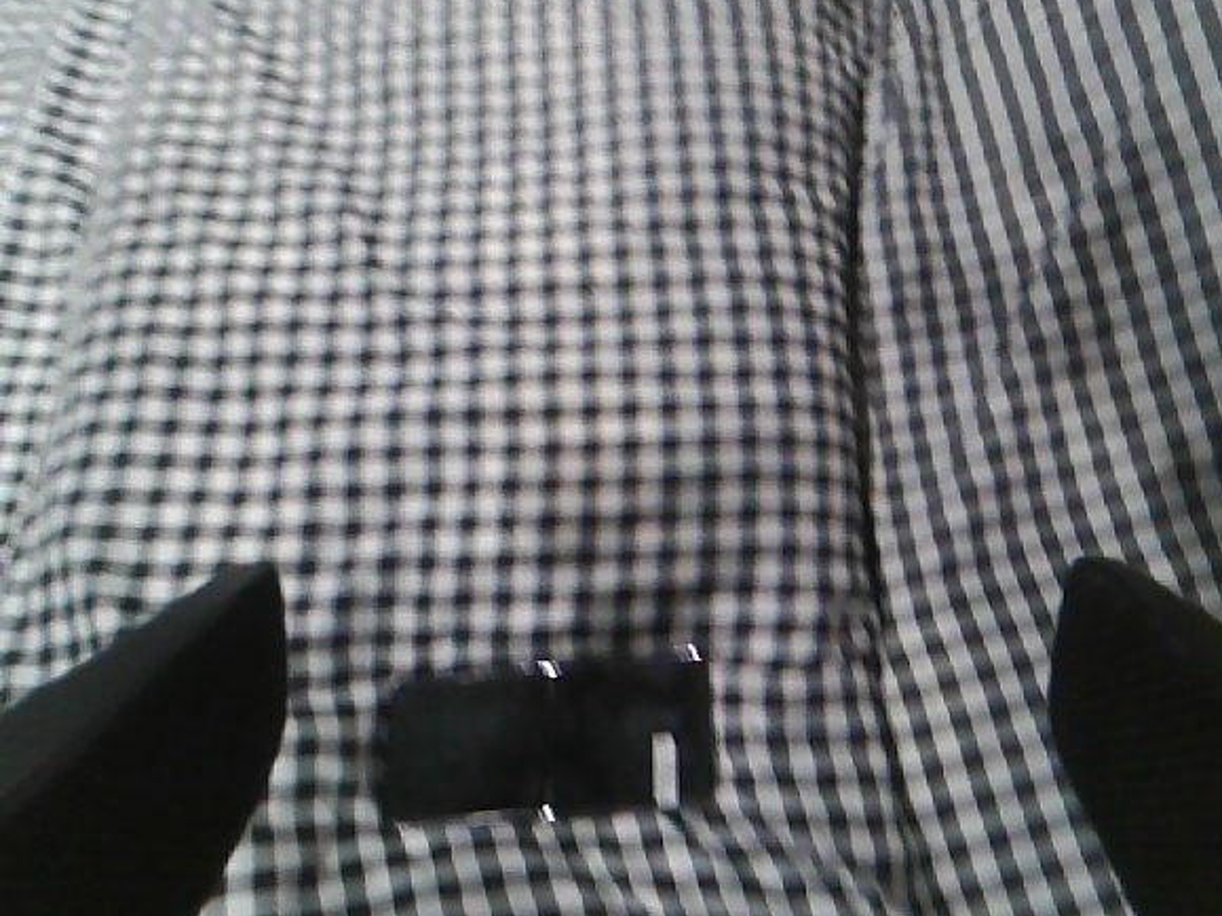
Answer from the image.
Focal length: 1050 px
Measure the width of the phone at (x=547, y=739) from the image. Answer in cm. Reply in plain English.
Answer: The real-world width of the phone at (x=547, y=739) is close to 7.0 centimeters.
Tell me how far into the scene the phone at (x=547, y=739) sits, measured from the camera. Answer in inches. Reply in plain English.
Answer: From where the picture was taken, the phone at (x=547, y=739) is about 20.3 inches away.
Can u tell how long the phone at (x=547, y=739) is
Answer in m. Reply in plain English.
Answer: The actual length of the phone at (x=547, y=739) is close to 0.165 meters.
